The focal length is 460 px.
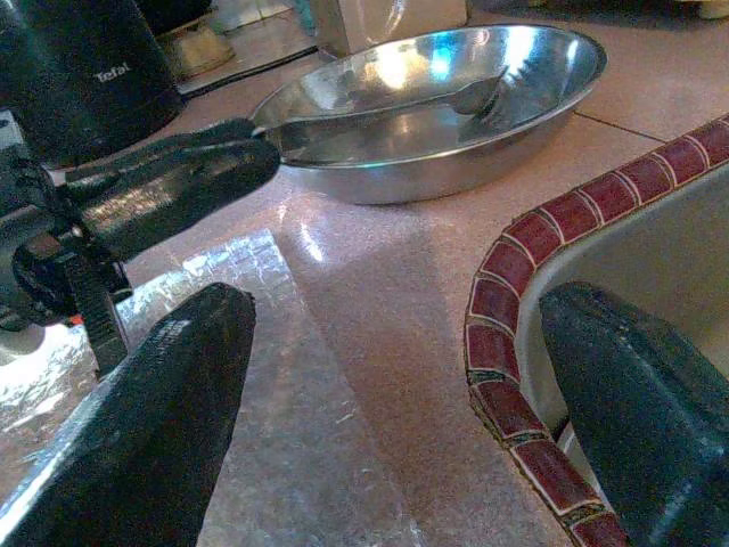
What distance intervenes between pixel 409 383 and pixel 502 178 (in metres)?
0.114

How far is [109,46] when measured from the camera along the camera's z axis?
13.77 inches

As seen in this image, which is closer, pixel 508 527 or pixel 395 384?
pixel 508 527

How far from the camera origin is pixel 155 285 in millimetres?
202

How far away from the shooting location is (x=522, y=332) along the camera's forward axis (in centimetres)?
14.9

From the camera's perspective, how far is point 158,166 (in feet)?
0.516

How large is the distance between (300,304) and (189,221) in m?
0.050

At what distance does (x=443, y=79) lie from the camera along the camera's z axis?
27.5 cm

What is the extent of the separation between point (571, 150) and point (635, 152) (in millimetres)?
26

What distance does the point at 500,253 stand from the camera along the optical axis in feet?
0.547

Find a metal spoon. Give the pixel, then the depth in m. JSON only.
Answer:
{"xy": [455, 96], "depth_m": 0.259}

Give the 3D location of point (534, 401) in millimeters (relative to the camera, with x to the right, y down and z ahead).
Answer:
(50, 39, 133)

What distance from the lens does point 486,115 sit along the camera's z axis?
9.91 inches

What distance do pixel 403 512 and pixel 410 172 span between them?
0.121 meters

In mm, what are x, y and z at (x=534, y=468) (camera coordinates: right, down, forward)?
(40, 47, 105)

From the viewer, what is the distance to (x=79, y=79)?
0.345 metres

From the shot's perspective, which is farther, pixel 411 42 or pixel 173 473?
pixel 411 42

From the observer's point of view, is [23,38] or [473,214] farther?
[23,38]
